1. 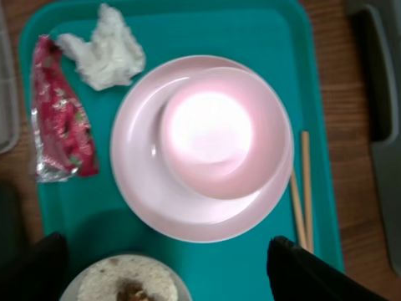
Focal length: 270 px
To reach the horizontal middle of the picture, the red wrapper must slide right.
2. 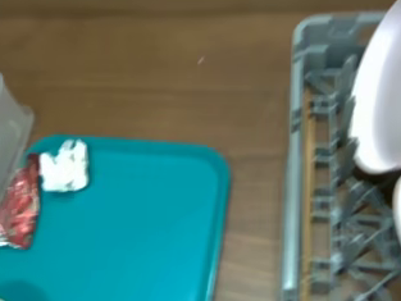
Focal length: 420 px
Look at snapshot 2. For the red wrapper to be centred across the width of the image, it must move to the right.
